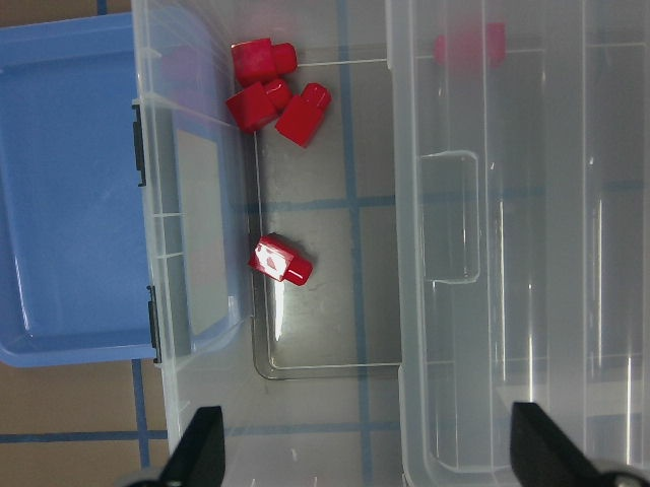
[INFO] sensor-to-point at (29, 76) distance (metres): 0.472
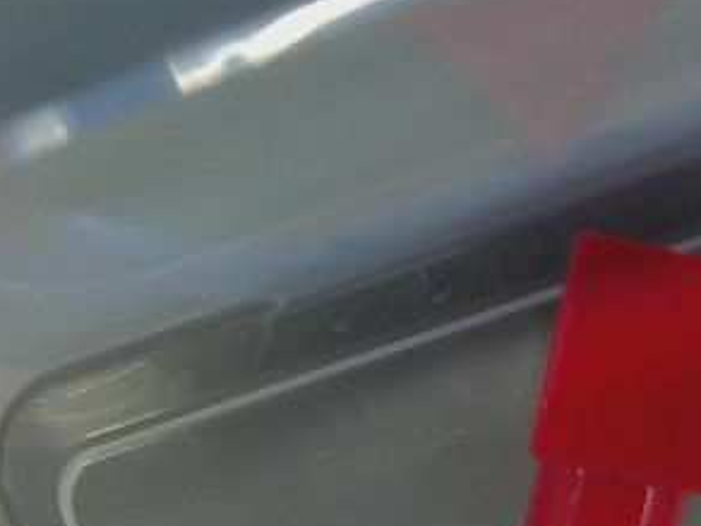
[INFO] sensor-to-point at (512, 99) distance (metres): 0.133
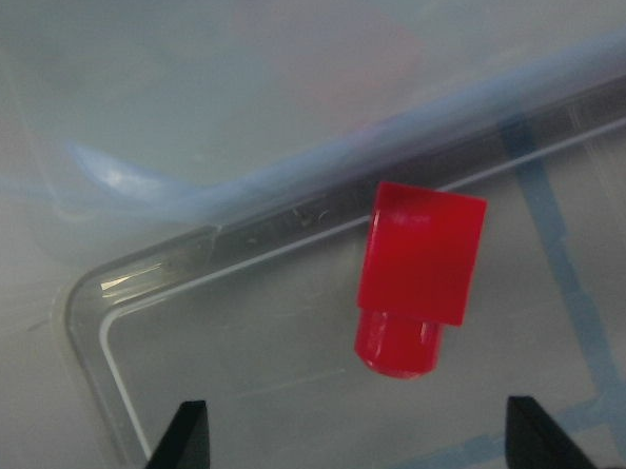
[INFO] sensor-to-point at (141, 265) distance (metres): 0.182
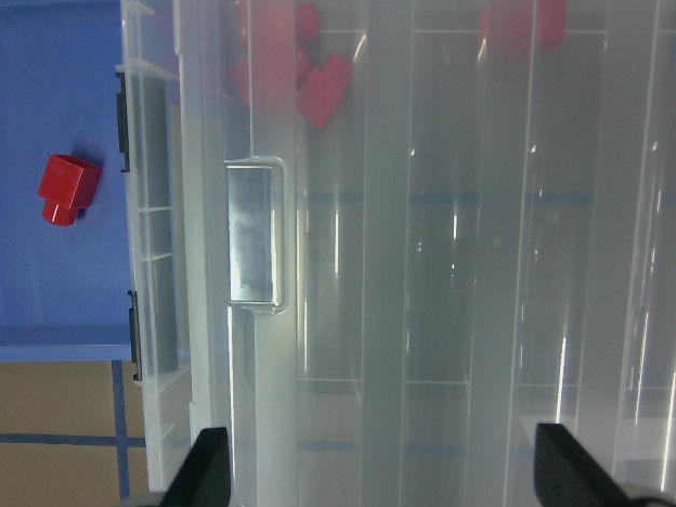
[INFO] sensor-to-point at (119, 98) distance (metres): 0.272
